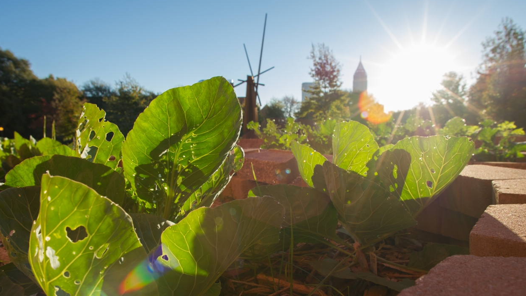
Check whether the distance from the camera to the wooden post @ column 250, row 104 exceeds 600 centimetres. No
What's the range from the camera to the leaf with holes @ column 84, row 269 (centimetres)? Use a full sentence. The estimated depth of the leaf with holes @ column 84, row 269 from the camera is 39.2 centimetres.
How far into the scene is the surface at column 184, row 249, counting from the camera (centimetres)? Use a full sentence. The range from the camera to the surface at column 184, row 249 is 42.8 centimetres.
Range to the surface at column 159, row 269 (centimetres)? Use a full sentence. Relative to the camera, the surface at column 159, row 269 sits at a depth of 43.0 centimetres.
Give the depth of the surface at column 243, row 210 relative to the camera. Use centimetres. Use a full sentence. The surface at column 243, row 210 is at a depth of 45.6 centimetres.
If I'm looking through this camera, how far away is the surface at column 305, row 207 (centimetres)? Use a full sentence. The camera is separated from the surface at column 305, row 207 by 63.8 centimetres.
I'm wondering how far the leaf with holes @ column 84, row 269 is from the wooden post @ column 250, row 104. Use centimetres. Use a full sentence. A straight line from the wooden post @ column 250, row 104 to the leaf with holes @ column 84, row 269 would be 380.6 centimetres long.
